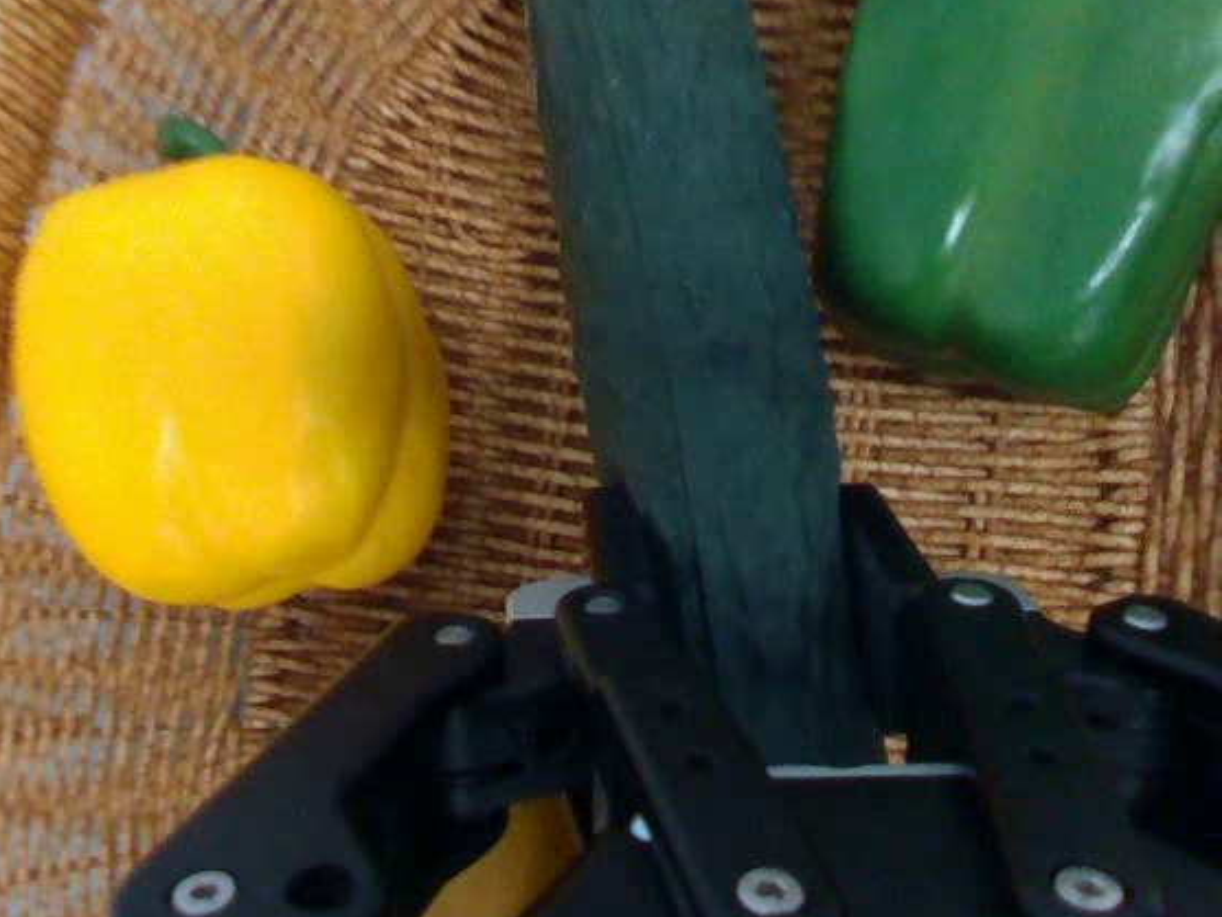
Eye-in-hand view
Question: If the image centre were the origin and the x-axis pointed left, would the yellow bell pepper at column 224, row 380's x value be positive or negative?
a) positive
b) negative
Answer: a

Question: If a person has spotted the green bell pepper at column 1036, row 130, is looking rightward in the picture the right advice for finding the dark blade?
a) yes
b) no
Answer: b

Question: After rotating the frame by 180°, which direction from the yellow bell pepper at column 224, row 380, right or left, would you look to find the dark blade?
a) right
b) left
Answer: b

